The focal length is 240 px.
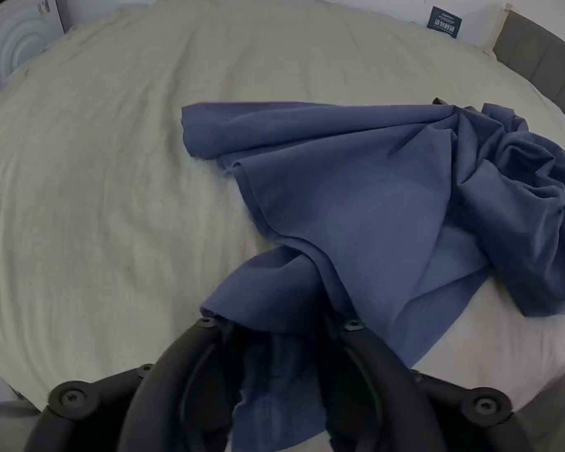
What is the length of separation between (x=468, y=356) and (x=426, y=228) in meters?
0.10

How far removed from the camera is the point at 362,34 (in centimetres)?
31.1

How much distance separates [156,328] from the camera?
0.369 ft

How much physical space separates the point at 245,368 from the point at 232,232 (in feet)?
0.27

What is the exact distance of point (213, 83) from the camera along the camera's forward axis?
20.8cm

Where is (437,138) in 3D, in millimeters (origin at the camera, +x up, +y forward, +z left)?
(75, 171, -139)

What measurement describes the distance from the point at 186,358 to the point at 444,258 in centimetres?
18.4

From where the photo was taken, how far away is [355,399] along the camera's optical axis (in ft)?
0.25

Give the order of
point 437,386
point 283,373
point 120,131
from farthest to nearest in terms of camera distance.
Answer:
point 120,131
point 283,373
point 437,386

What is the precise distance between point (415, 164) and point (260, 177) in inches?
5.06

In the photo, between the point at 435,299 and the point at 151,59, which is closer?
the point at 435,299

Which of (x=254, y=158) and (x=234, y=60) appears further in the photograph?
(x=234, y=60)

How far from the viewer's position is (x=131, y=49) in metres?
0.26

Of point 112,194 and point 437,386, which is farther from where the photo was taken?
point 112,194

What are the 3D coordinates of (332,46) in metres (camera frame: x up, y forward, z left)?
(0.259, 0.270, -0.073)

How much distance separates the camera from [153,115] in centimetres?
18.3

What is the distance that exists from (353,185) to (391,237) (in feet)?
0.15

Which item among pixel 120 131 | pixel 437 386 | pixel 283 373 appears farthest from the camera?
pixel 120 131

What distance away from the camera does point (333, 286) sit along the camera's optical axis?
0.425 ft

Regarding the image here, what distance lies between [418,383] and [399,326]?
0.08 meters

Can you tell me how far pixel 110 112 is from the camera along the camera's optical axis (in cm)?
18.5

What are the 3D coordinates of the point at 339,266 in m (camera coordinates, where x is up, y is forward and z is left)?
(-0.023, 0.132, -0.033)

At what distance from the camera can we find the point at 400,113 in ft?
0.58
